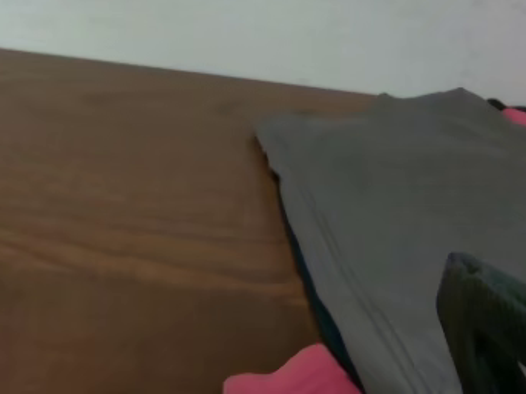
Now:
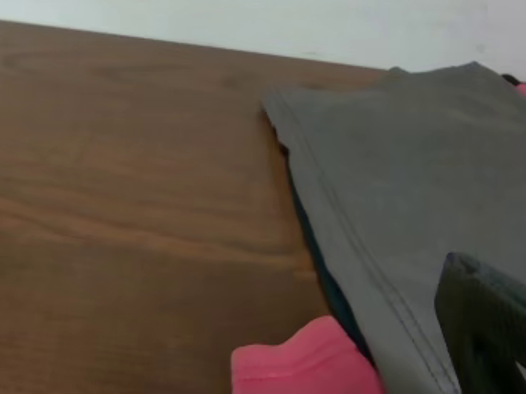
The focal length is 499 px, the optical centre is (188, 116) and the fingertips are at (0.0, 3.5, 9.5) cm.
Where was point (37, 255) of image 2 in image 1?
[31, 284]
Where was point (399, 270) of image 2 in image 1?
[388, 296]
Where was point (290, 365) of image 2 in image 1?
[282, 392]
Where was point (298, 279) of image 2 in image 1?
[289, 307]
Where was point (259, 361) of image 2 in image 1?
[251, 389]
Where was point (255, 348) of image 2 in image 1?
[246, 377]
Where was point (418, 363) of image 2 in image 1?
[405, 389]
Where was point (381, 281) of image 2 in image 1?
[370, 308]
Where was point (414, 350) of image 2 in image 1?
[402, 377]
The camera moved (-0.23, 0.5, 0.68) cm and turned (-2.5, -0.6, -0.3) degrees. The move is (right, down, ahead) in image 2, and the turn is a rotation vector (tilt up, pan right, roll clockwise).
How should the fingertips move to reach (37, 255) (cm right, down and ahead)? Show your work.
In image 1: (31, 284)
Lens distortion: small
Without the rotation = (31, 284) rotated by (2.5, 0.6, 0.3) degrees = (38, 259)
Shift in y = 259 − 255 = 4 px, too small to triangulate
Depth by eye ≈ 31.2 cm
Right of the camera = (x − centre x) × depth / focal length = (37 − 188) × 31.2 / 499 = -9.4 cm
Down from the camera = (y − centre y) × depth / focal length = (255 − 116) × 31.2 / 499 = 8.7 cm
From the fingertips = (right, down, depth) − fingertips = (-9.4, 8.7, 31.2) − (0.0, 3.5, 9.5) = (-9.4, 5.2, 21.7) cm
Between the fingers? no
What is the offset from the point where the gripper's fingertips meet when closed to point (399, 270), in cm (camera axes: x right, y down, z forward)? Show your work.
In image 1: (388, 296)
Lens distortion: small
Without the rotation = (388, 296) rotated by (2.5, 0.6, 0.3) degrees = (390, 273)
Shift in x = 390 − 399 = -9 px, too small to triangulate
Depth by eye ≈ 28.3 cm
Right of the camera = (x − centre x) × depth / focal length = (399 − 188) × 28.3 / 499 = 12.0 cm
Down from the camera = (y − centre y) × depth / focal length = (270 − 116) × 28.3 / 499 = 8.7 cm
From the fingertips = (right, down, depth) − fingertips = (12.0, 8.7, 28.3) − (0.0, 3.5, 9.5) = (12.0, 5.2, 18.8) cm
Between the fingers? no
